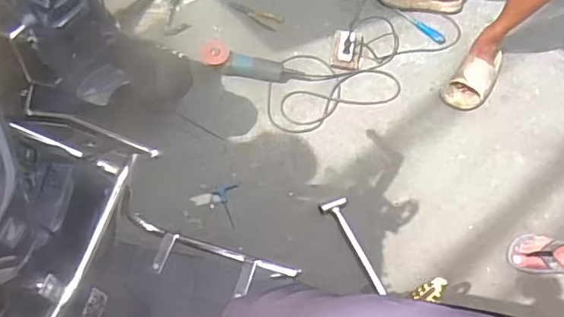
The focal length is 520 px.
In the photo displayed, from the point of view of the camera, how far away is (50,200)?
2.044ft

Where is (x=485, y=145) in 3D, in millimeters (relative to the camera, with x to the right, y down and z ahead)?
(609, -39, 1593)

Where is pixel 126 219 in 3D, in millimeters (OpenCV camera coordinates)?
(-315, 123, 1039)

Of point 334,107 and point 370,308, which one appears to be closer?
point 370,308

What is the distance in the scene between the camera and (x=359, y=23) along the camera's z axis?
172.7 cm

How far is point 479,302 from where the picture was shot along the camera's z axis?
4.537 ft

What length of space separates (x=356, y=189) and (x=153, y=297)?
664 mm

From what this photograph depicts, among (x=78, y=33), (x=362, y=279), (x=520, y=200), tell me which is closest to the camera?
(x=78, y=33)

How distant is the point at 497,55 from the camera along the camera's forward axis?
1.706m

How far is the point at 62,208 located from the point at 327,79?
3.712ft

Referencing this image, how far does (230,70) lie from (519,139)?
90.9 centimetres

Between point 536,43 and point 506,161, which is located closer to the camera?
point 506,161

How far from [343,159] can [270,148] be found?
0.697 feet

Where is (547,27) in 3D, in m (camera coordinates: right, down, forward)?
(0.918, -0.457, 1.840)

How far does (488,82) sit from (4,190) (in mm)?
1529

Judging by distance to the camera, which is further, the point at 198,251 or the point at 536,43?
the point at 536,43

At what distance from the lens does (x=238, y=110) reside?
1.591 metres

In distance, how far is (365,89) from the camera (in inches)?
64.94

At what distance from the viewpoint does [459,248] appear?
142.1 cm

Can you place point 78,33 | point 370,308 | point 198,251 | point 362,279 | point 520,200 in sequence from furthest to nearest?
point 520,200 → point 362,279 → point 198,251 → point 370,308 → point 78,33

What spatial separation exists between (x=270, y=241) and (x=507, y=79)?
3.095 ft

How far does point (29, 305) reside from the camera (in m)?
0.683

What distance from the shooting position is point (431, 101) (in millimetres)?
1646
